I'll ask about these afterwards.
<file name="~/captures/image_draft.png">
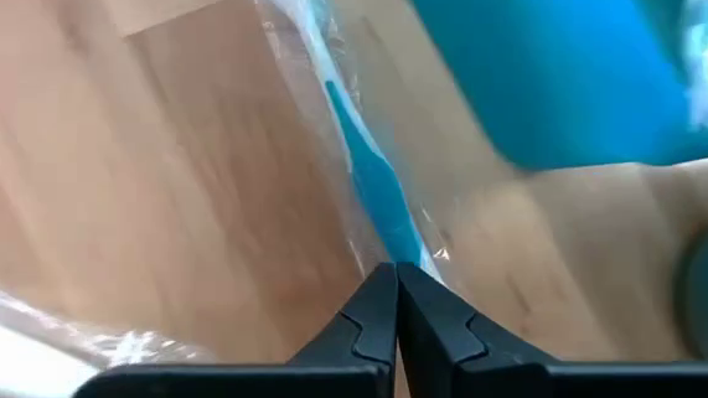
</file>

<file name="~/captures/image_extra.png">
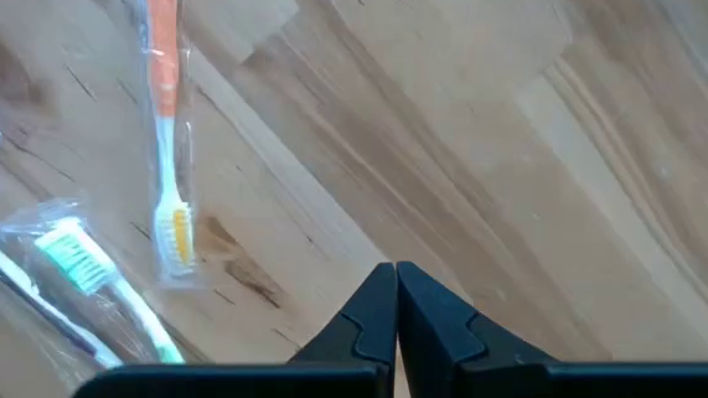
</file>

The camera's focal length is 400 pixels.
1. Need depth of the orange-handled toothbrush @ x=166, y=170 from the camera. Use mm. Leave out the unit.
170
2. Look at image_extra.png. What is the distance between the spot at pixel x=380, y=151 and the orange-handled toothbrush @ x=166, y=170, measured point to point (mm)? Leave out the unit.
90
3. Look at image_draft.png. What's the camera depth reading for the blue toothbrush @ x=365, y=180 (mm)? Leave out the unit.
119
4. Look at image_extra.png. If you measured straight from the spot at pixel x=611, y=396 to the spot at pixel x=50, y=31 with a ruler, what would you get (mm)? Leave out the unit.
212
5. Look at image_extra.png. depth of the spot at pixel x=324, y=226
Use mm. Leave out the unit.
174
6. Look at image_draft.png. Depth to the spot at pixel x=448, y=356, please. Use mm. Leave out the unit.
61
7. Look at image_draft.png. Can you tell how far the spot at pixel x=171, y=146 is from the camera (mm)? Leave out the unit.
112
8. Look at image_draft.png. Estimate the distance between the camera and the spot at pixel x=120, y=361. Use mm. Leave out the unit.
101
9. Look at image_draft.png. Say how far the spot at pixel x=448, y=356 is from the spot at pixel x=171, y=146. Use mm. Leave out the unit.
91
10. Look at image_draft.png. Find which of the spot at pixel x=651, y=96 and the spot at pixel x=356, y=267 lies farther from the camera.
spot at pixel x=356, y=267
